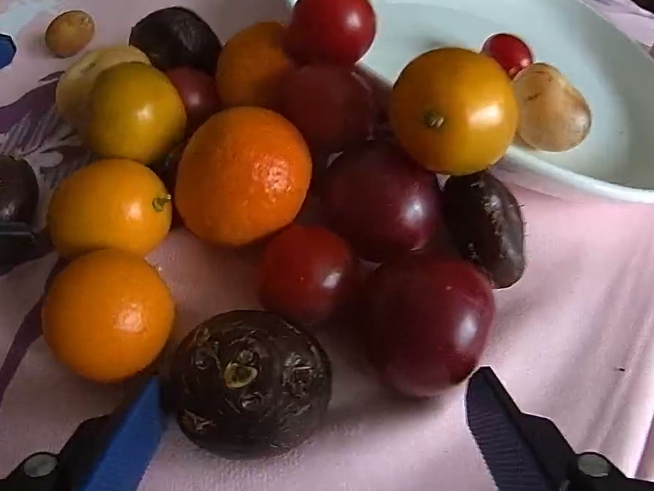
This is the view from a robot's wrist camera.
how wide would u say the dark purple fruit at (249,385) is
4.1 cm
